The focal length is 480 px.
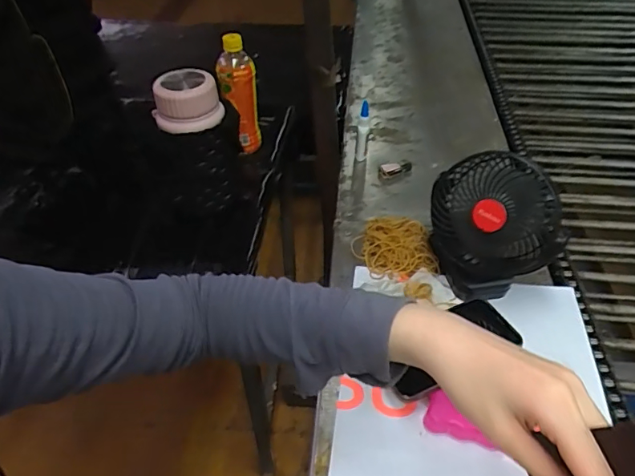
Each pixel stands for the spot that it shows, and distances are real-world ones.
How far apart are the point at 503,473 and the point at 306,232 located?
1299 mm

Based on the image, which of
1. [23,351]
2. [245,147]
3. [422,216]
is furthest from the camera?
[245,147]

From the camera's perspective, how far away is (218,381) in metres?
1.277

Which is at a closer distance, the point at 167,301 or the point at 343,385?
the point at 167,301

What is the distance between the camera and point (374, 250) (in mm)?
678

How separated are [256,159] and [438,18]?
59.2 centimetres

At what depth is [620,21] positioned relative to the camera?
1299mm

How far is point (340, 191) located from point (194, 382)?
0.759 m

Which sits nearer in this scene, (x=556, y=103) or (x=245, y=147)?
(x=245, y=147)

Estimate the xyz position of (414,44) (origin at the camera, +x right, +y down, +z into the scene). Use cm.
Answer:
(22.1, -43.9, 109.3)

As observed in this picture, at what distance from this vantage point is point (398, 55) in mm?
1092

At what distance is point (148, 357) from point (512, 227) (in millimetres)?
441

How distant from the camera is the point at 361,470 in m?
0.480

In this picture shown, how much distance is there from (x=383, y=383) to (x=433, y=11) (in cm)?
103.4

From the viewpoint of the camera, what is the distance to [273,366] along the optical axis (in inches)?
43.61

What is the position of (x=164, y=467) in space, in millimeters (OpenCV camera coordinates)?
(-363, 545, 1144)

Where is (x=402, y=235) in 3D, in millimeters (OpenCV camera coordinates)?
(121, -3, 681)

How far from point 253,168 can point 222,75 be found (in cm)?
16.3

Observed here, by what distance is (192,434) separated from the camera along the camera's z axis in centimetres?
120.1

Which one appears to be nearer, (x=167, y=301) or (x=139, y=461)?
(x=167, y=301)

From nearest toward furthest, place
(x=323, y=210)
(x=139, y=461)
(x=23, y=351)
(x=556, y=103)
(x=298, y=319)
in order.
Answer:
(x=23, y=351) → (x=298, y=319) → (x=556, y=103) → (x=139, y=461) → (x=323, y=210)

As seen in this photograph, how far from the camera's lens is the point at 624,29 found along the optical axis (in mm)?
1271

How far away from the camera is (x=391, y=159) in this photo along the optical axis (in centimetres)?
84.5
